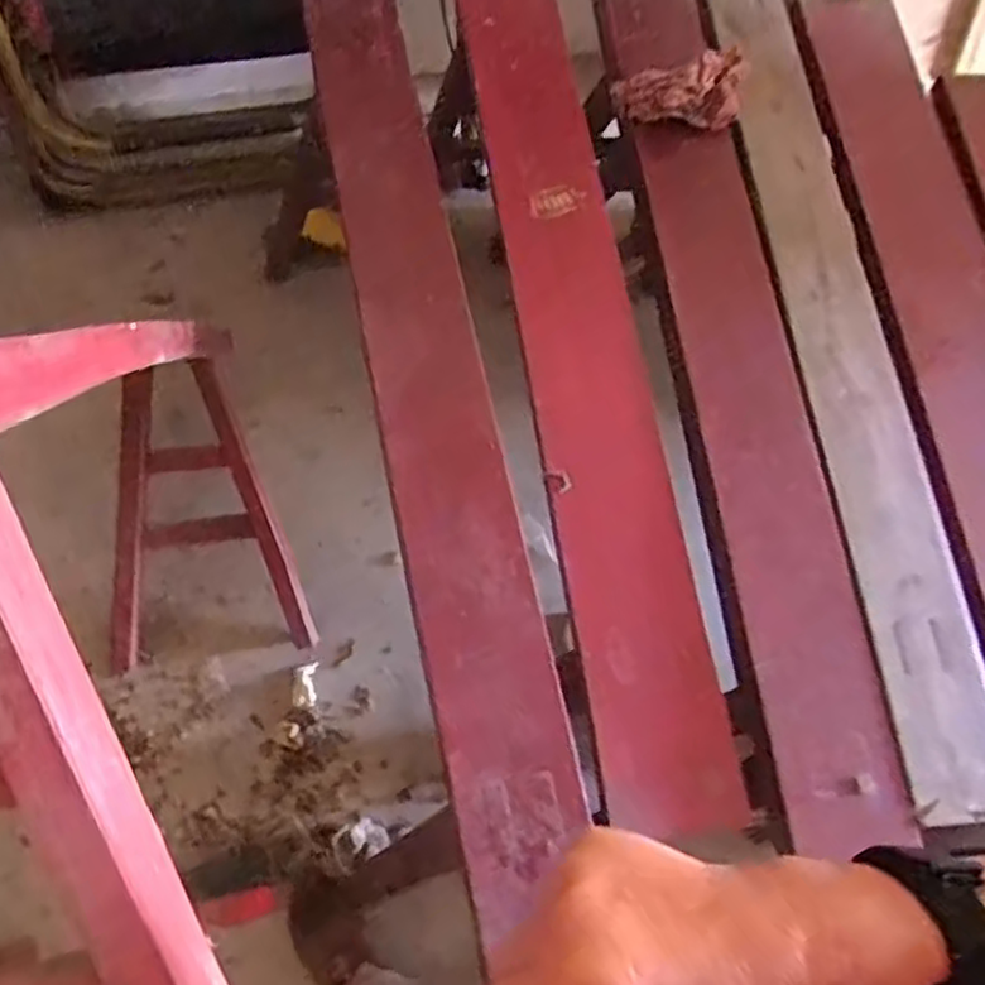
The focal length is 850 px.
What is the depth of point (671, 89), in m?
0.985
